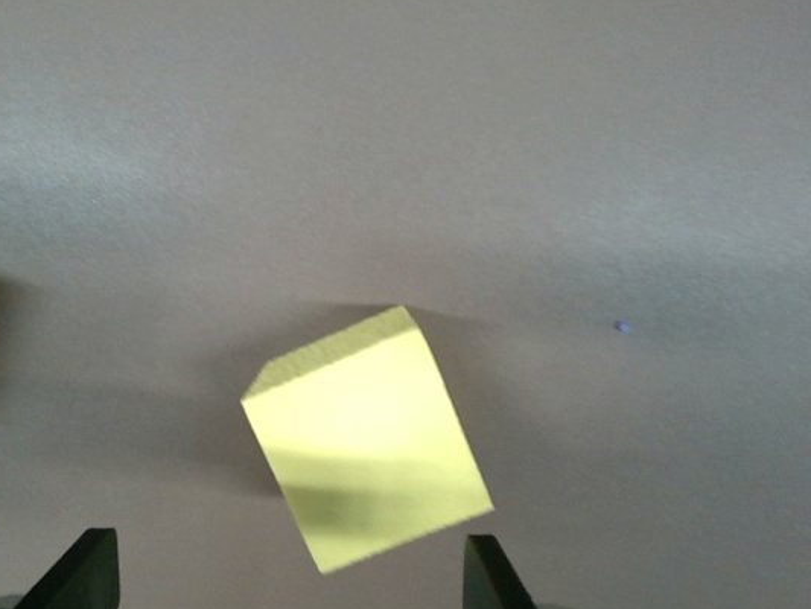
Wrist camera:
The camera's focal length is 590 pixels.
Question: Exercise: find the lateral displacement from the fingertips to the yellow block at (352, 414).
Answer: right by 1.7 centimetres

Question: Along the direction of approach, how far does the yellow block at (352, 414) lie ahead of the tips?
Answer: ~2.1 centimetres

